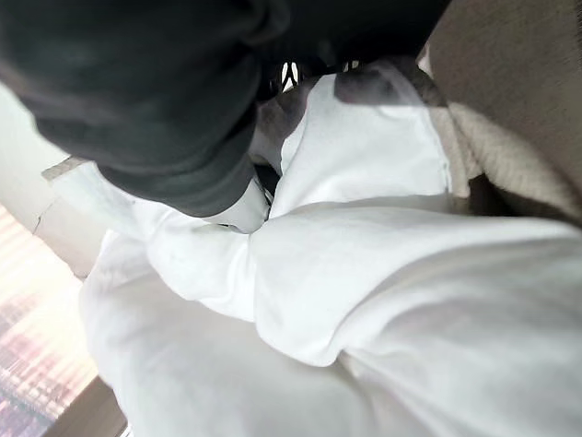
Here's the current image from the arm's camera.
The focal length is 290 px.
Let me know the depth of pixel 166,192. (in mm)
I'd say 74 millimeters.

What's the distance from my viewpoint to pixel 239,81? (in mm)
Somewhere near 66 millimeters.

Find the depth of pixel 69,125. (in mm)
61 millimeters or so.

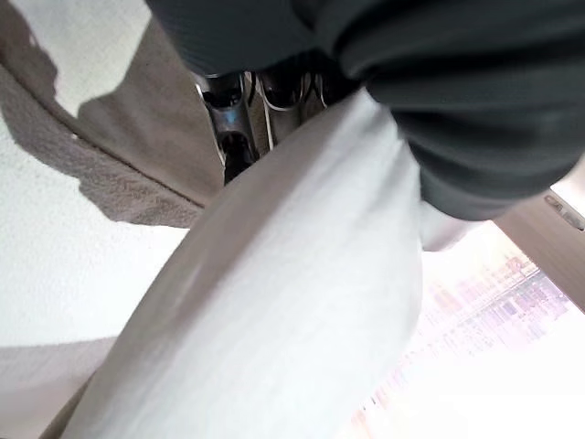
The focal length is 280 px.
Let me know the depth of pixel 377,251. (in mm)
I'd say 104 millimeters.

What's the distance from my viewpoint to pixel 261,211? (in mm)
Somewhere near 87 millimeters.

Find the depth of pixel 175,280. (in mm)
94 millimeters or so.

